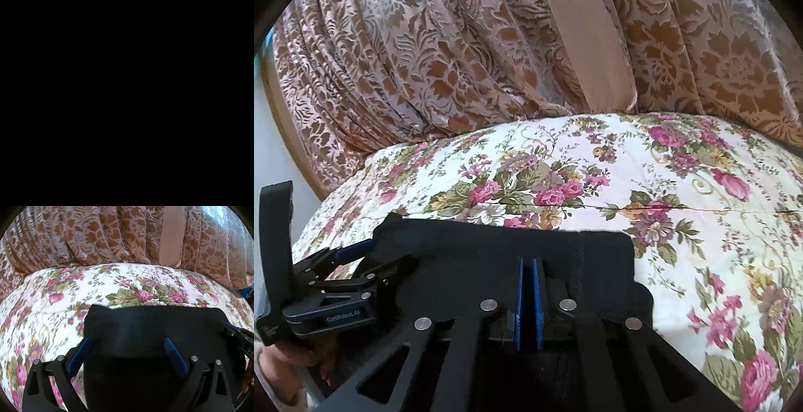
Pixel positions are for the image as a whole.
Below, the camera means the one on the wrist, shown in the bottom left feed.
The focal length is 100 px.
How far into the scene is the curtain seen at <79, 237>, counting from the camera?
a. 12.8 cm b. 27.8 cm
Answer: b. 27.8 cm
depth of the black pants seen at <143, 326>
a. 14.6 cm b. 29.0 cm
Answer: a. 14.6 cm
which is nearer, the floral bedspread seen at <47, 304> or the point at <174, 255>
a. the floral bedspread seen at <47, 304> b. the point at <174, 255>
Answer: a. the floral bedspread seen at <47, 304>
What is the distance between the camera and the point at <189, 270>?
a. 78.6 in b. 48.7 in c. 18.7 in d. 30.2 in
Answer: c. 18.7 in
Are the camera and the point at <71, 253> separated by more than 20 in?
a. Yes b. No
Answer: b. No
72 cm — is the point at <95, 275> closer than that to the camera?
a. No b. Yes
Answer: b. Yes
